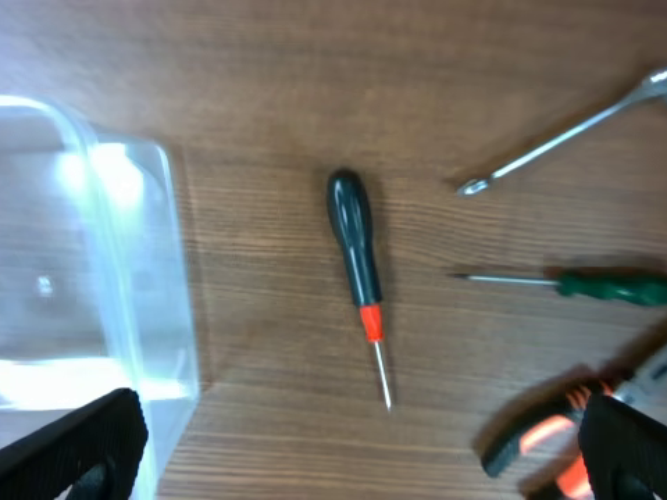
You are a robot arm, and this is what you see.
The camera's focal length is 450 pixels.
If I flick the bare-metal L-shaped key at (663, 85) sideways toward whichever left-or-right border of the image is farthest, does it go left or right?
left
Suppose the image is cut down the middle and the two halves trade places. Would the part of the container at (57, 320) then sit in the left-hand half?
no
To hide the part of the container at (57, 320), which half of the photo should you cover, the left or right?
left
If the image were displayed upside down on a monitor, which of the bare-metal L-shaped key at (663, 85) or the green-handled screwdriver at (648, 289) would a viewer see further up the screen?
the green-handled screwdriver
